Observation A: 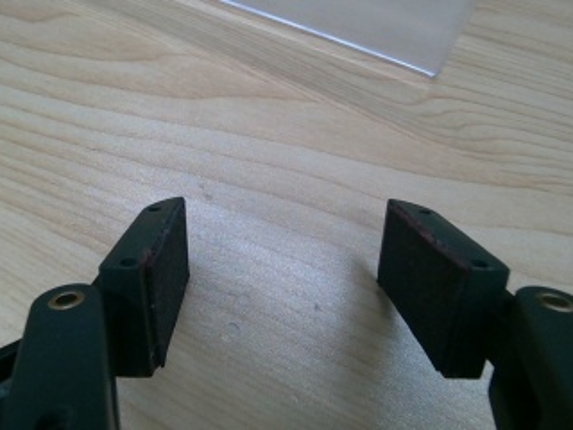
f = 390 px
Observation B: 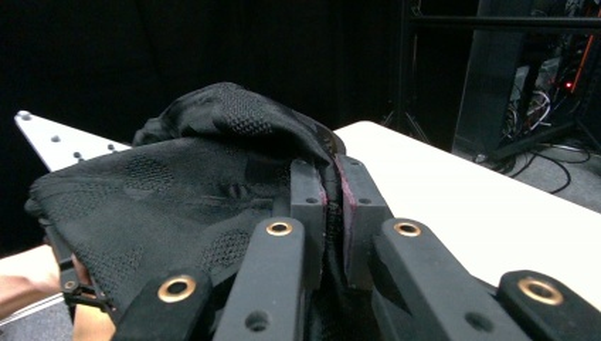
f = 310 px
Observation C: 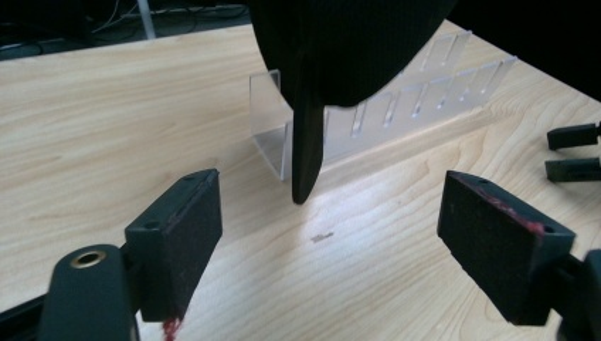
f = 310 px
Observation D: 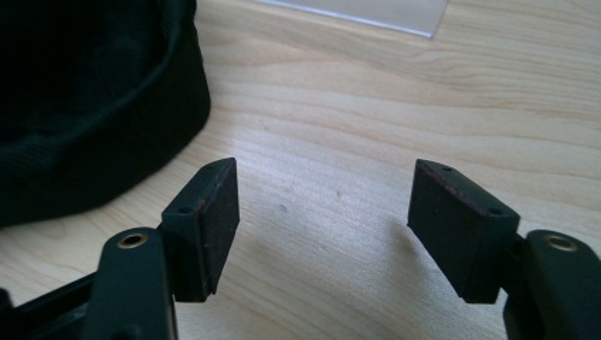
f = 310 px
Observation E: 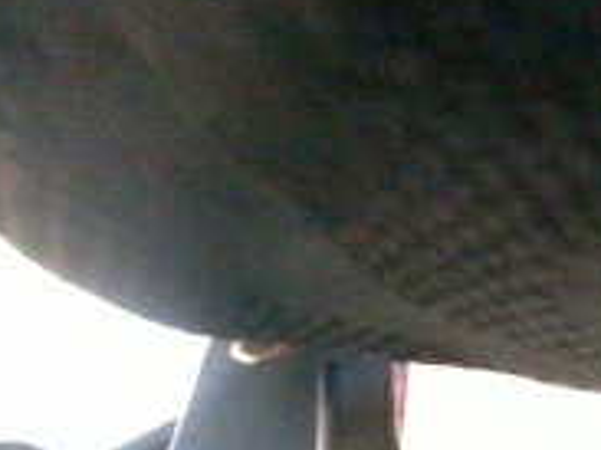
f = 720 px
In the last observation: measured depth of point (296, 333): 6.0 cm.
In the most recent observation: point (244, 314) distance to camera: 5.9 cm.
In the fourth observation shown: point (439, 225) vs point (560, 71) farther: Point (560, 71).
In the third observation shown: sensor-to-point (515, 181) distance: 33.1 cm.
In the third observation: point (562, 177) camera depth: 32.3 cm.
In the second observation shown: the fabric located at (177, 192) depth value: 11.0 cm.
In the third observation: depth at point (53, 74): 35.4 cm.
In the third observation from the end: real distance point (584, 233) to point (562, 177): 6.1 cm.
